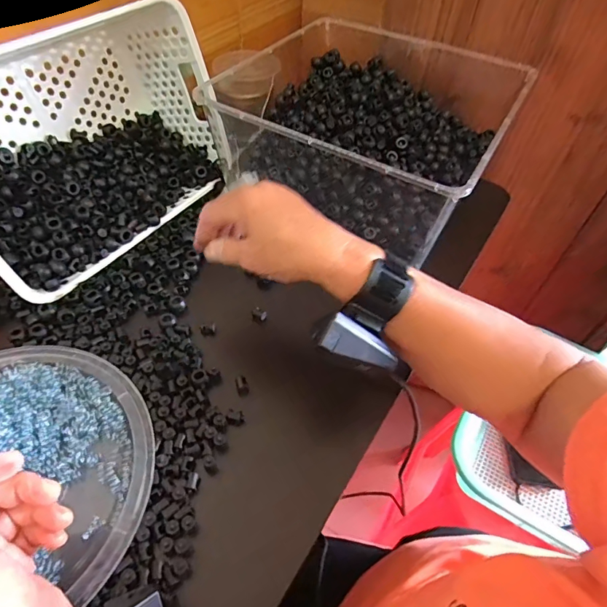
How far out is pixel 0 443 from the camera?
33.2 centimetres

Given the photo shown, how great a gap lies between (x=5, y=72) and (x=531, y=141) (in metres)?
0.696

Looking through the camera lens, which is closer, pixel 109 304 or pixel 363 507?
pixel 109 304

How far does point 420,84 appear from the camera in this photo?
646mm

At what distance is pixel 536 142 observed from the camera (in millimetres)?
667

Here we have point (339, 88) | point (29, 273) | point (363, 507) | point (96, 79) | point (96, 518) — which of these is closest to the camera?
point (96, 518)

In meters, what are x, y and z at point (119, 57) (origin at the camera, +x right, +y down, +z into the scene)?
(-0.229, -0.306, 0.535)

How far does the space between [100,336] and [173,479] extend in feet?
0.526

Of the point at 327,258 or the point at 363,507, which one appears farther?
the point at 363,507

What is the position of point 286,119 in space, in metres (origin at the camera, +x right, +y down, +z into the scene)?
(-0.023, -0.240, 0.565)

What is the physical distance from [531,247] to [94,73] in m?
0.750

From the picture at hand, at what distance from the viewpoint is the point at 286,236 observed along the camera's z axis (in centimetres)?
33.3

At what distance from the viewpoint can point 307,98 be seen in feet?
1.916

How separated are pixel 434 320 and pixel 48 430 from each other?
32.1 centimetres

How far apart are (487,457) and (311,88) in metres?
0.533

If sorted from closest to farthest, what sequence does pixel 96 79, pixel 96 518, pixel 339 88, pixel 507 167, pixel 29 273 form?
1. pixel 96 518
2. pixel 29 273
3. pixel 96 79
4. pixel 339 88
5. pixel 507 167

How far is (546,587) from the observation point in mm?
197

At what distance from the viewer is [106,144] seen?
53.2 cm

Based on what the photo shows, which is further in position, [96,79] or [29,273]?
[96,79]

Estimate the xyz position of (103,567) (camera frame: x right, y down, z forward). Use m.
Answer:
(-0.137, 0.181, 0.297)

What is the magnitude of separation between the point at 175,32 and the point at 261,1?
36.4 cm

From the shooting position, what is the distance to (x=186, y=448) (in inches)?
13.87

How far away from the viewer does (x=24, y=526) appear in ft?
0.868
